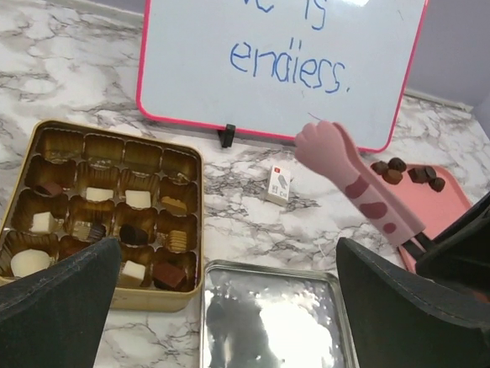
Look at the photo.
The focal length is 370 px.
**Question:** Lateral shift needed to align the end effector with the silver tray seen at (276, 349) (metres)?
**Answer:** Right 0.043 metres.

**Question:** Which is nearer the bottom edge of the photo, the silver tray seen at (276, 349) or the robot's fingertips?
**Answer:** The silver tray seen at (276, 349).

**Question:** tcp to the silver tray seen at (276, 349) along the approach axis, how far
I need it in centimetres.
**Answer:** 5.0 centimetres.

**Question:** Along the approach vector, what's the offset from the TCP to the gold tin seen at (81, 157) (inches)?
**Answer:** 8.6 inches.

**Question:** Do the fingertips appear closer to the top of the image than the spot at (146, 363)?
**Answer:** Yes.

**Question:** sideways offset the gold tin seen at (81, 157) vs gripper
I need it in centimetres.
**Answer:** Left 17.3 centimetres.

